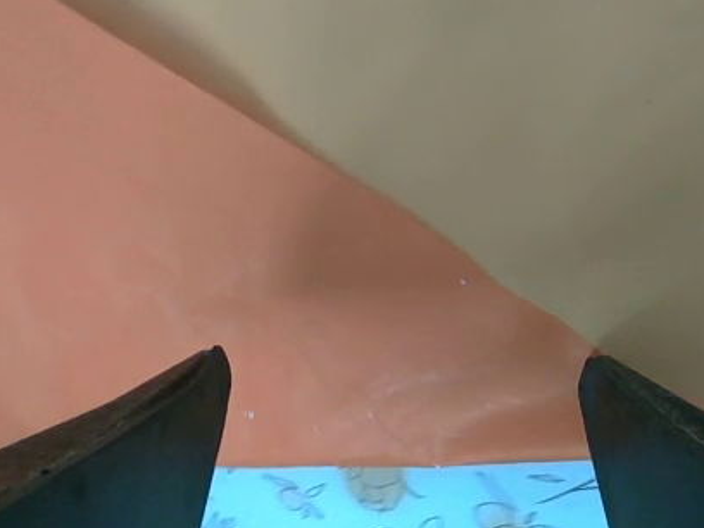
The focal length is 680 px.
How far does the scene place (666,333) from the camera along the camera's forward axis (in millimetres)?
136

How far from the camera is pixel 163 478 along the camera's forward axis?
11.4 cm

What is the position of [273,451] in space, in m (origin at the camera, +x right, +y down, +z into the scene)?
(-0.022, 0.053, 0.193)

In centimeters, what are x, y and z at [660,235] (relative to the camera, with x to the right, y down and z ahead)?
(6.2, -0.6, 13.1)

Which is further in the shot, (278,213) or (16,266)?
(16,266)

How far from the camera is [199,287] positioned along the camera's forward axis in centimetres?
18.5

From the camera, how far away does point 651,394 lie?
11.2cm

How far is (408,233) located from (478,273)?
0.73 inches

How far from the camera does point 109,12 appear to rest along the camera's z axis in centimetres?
17.0

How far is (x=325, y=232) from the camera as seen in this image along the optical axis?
0.164m

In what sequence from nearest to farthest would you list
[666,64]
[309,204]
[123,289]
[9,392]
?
[666,64] < [309,204] < [123,289] < [9,392]

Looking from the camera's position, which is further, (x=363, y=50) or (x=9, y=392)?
(x=9, y=392)

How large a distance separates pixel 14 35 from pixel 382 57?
4.07 inches

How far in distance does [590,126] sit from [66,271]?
0.152 meters

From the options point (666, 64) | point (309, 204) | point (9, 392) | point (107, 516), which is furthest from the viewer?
point (9, 392)

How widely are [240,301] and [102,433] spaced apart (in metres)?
0.083

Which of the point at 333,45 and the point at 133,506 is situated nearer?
the point at 133,506

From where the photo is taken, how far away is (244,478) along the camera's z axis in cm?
20.2

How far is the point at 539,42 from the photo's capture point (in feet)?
0.427

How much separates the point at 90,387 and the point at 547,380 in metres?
0.142

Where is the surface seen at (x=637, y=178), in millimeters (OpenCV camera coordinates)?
(56, -17, 130)

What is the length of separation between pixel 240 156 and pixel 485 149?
0.060 metres

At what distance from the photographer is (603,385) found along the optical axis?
0.429ft
